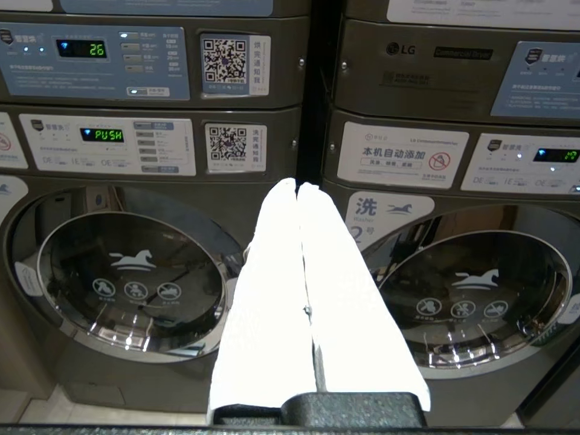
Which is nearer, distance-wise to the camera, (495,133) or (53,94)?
(53,94)

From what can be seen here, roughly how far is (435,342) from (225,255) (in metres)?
0.548

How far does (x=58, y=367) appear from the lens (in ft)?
3.595

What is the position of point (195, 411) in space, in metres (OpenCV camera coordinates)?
(-0.290, 0.589, 1.172)

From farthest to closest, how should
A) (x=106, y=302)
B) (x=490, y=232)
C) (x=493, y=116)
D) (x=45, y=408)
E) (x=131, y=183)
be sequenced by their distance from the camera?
(x=45, y=408), (x=106, y=302), (x=490, y=232), (x=131, y=183), (x=493, y=116)

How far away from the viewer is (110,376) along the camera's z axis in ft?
3.543

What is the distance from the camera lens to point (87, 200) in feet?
2.336

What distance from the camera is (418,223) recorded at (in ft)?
2.431

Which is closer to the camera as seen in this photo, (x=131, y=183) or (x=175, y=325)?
(x=131, y=183)

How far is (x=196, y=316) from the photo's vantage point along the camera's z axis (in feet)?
3.058

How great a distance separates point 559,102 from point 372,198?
0.298 metres

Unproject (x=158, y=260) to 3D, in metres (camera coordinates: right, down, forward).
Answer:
(-0.284, 0.090, 0.825)

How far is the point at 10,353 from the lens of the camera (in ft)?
3.489

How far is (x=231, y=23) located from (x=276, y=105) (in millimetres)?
134

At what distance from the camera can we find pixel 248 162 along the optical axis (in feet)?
2.209

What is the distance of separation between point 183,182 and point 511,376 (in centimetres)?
96.7

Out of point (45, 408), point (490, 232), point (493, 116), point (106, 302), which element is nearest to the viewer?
point (493, 116)

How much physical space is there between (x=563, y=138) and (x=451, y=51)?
9.39 inches

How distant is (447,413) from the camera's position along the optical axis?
45.55 inches

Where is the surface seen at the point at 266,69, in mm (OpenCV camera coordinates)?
(-37, -218, 579)

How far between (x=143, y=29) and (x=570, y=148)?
26.14 inches

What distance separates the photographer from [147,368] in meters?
1.041

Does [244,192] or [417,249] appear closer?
[244,192]
